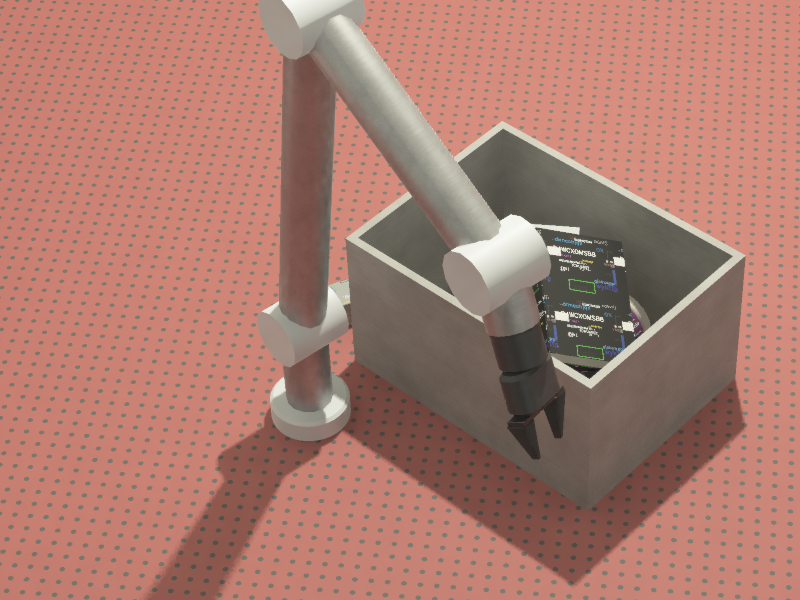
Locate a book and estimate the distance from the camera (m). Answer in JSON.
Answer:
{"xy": [584, 300], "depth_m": 2.968}

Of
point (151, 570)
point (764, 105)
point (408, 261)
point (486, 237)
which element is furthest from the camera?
point (764, 105)

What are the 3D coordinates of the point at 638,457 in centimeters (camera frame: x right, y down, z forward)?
(29.9, 19.8, 298.4)

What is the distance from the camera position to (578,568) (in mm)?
2881

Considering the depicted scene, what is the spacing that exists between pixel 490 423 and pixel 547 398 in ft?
1.402

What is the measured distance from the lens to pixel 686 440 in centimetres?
302.3

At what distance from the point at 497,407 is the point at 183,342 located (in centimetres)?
47.5

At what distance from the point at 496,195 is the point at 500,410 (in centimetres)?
37.0

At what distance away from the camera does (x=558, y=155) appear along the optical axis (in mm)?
3092

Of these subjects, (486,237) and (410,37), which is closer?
(486,237)

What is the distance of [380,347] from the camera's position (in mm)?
3083

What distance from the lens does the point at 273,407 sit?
304.8cm

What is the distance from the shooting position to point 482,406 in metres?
2.985

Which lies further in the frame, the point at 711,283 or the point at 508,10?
the point at 508,10

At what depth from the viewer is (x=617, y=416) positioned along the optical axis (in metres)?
2.882

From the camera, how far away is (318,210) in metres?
2.764

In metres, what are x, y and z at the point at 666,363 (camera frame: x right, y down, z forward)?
(0.327, 0.078, 2.917)

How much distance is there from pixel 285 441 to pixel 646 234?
533 mm
